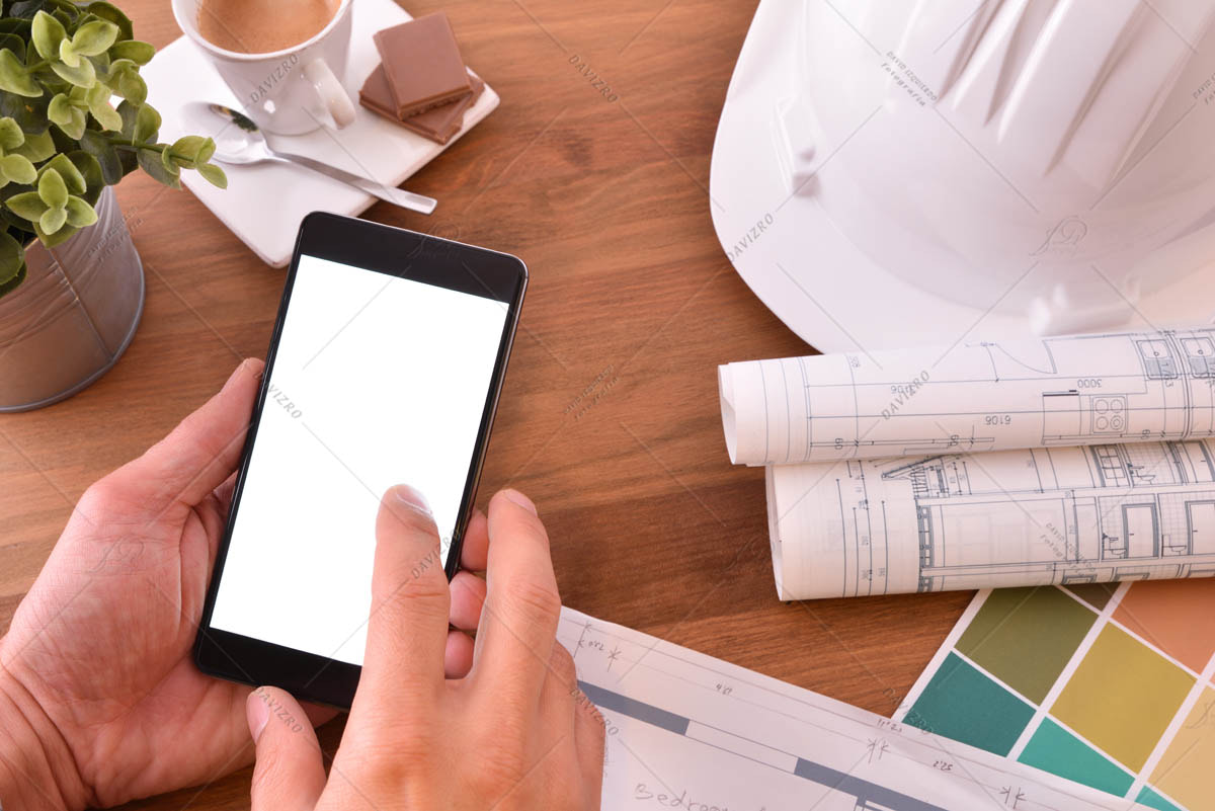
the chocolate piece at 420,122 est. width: 3.0 cm
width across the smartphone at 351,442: 8.0 cm
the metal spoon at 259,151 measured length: 10.0 cm
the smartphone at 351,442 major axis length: 16.3 cm
